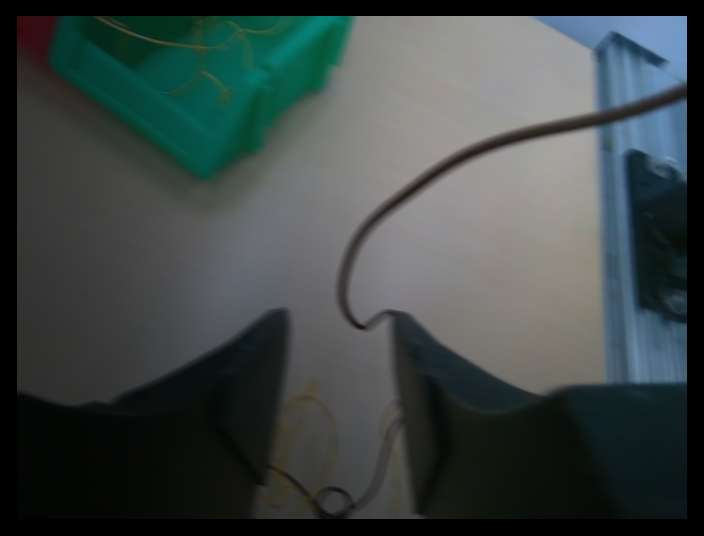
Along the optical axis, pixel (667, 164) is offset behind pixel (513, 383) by 17.1 centimetres.
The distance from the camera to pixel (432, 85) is 40.2 centimetres.
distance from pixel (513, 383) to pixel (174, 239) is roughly 25.7 centimetres
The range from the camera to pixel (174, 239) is 26.1 centimetres.
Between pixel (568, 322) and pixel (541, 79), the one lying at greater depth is pixel (541, 79).
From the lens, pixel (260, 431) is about 10.8 centimetres away.
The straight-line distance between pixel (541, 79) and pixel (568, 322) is 29.7 centimetres.
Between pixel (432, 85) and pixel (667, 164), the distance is 30.1 centimetres.
